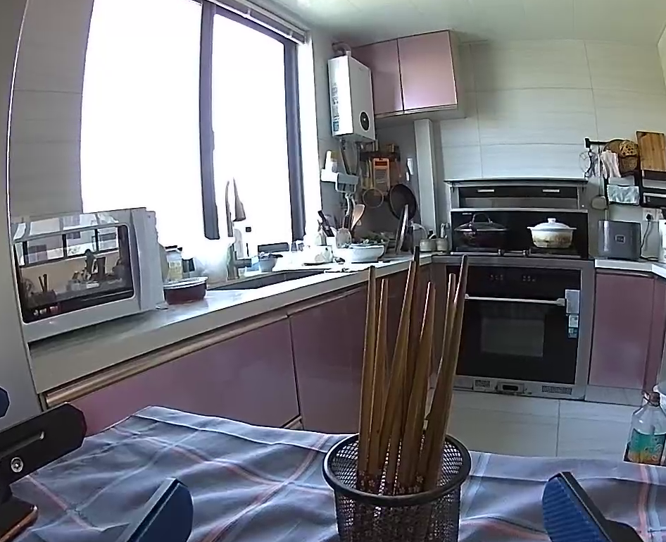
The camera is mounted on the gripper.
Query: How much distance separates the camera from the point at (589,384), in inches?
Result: 79.5 in
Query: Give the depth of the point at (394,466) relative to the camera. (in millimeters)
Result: 261 mm
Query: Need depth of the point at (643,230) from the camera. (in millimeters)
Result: 2157 mm
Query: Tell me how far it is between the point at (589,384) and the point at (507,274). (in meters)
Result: 0.774 m
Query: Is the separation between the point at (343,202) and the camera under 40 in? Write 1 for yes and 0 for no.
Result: 0
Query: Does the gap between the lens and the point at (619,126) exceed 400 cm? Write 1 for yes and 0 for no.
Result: 0
